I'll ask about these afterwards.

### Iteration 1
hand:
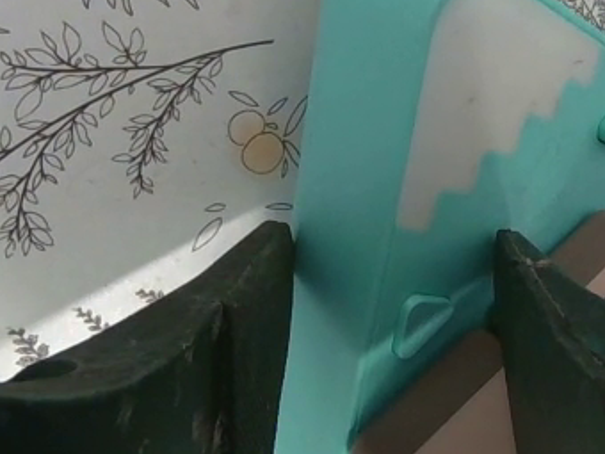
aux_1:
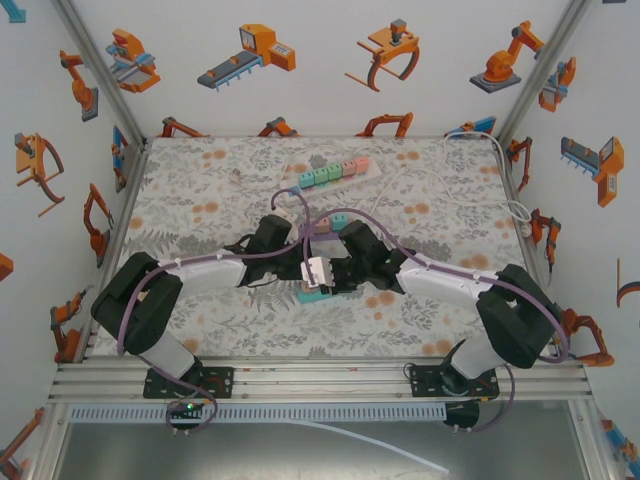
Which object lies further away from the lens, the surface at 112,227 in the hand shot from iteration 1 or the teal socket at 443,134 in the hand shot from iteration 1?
The surface at 112,227 in the hand shot from iteration 1.

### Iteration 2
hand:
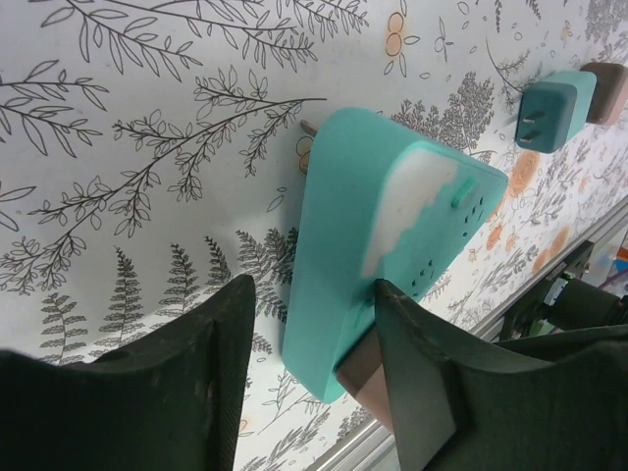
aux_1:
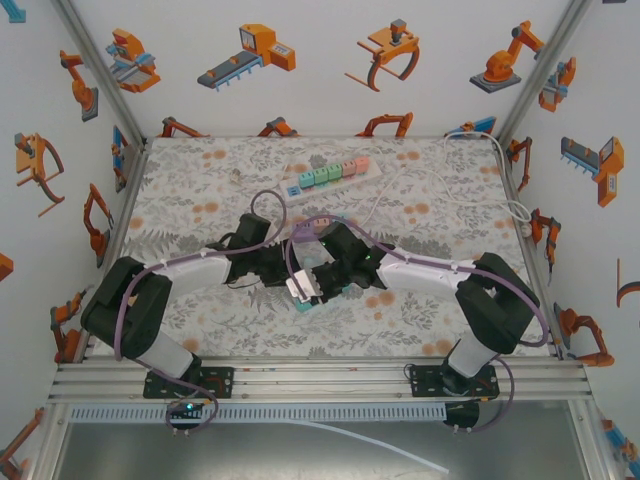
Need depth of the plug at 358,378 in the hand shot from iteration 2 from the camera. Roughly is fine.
Roughly 0.16 m.
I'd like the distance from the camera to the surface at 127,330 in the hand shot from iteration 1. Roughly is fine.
Roughly 0.09 m.
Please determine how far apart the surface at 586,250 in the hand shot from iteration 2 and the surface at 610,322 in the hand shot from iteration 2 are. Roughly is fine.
Roughly 0.11 m.
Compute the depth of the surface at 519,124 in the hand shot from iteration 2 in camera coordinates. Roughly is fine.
Roughly 0.25 m.
